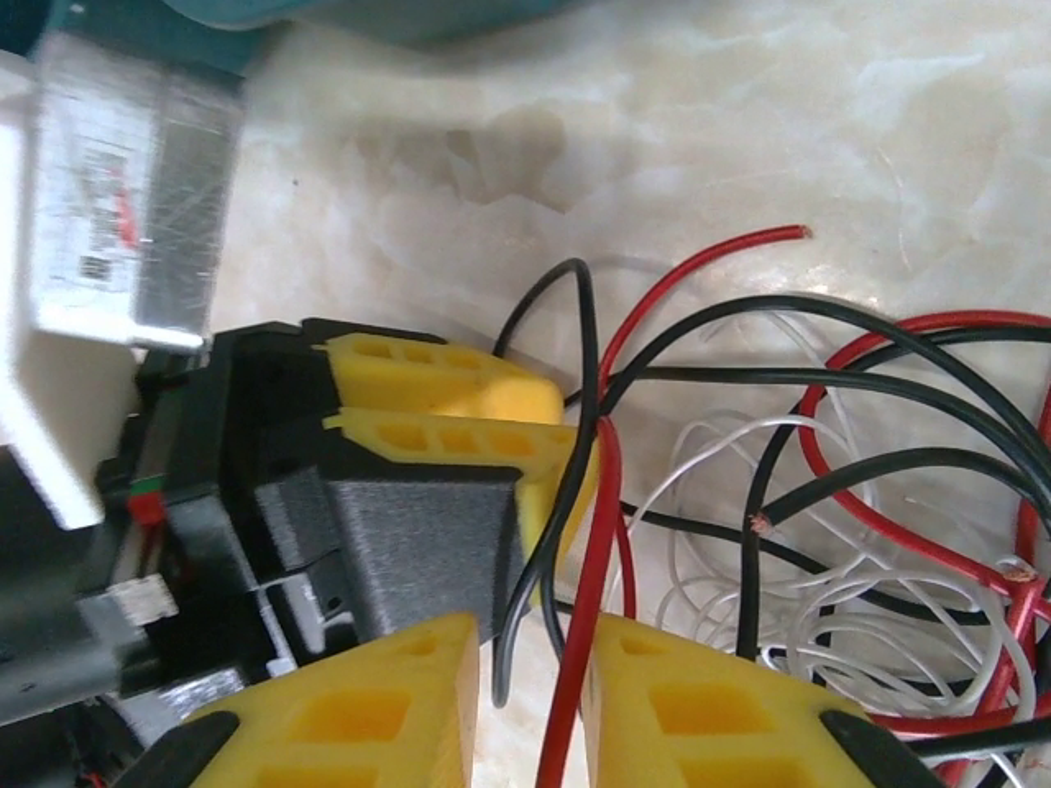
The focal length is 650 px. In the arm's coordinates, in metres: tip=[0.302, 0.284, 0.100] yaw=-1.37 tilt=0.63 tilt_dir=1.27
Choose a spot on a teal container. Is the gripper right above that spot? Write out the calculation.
Teal container: pixel (424, 25)
Spot straight below the gripper: (711, 489)
Error right in the picture ≈ -0.070 m
Error up in the picture ≈ 0.118 m
Picture right, in the arm's axes = (cos(yaw), sin(yaw)) = (cos(-1.37), sin(-1.37)) = (0.199, -0.980)
Picture up, in the arm's axes = (-sin(yaw), cos(yaw)) = (0.980, 0.199)
Move = error right · picture right + error up · picture up = -0.070 · (0.199, -0.980) + 0.118 · (0.980, 0.199) = (0.102, 0.092) m
New position = tip + move = (0.302, 0.284) + (0.102, 0.092) = (0.404, 0.376) m
Length of the move = √(0.102² + 0.092²) = 0.137 m
Lined up (within 0.02 m)? 0.137 ≥ 0.02, so no
